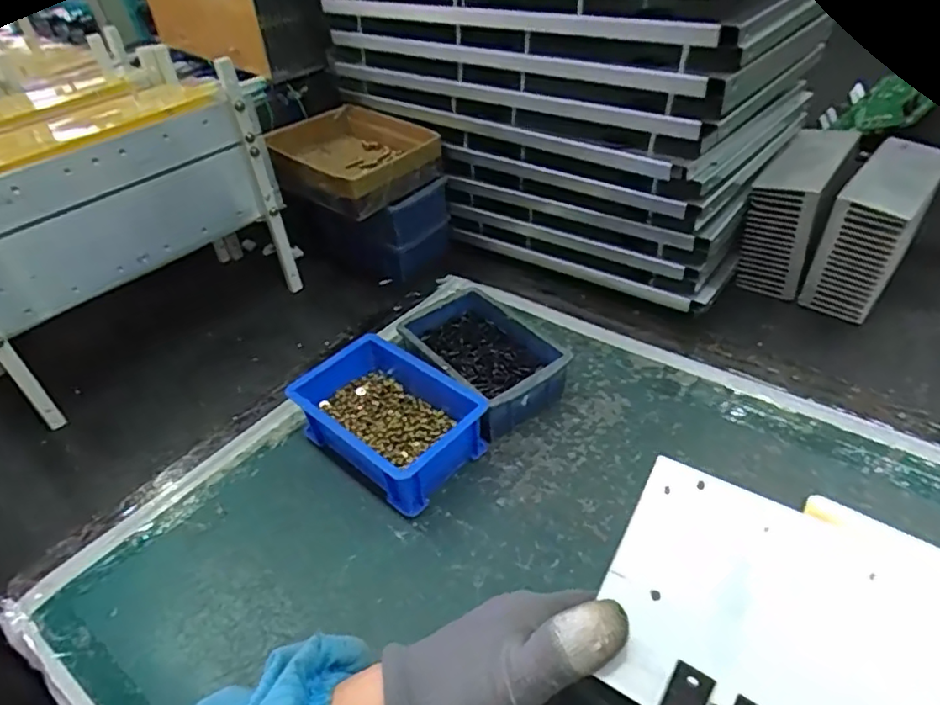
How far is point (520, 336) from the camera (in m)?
0.510
